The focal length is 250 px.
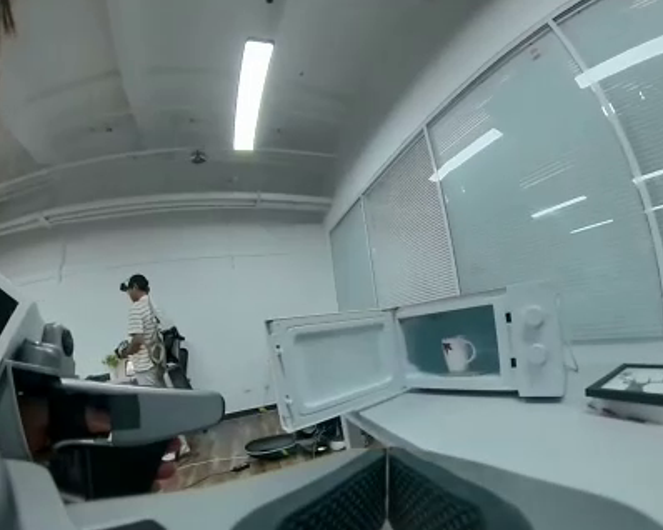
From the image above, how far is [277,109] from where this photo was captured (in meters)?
2.914

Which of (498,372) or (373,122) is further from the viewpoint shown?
(373,122)

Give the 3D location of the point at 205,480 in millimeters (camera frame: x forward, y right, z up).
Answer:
(1331, -983, -1428)

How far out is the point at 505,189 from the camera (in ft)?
3.782

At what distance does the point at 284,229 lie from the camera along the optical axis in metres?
3.735

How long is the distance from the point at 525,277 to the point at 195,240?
3.635 metres

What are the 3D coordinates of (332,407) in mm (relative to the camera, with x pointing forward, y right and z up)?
(514, -8, -320)

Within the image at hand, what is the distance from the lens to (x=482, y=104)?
50.99 inches

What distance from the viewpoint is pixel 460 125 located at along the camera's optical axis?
1469 millimetres

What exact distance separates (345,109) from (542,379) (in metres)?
3.433

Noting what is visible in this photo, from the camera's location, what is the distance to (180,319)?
2973 mm

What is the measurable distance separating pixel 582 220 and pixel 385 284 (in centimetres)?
167.9

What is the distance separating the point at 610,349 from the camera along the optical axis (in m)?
0.522

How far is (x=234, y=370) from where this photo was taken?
2.912 meters

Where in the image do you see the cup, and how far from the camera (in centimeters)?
(457, 350), 57.9 centimeters

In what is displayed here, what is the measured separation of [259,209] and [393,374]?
11.505 feet

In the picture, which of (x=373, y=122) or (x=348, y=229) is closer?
(x=373, y=122)

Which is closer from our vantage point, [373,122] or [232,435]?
[232,435]
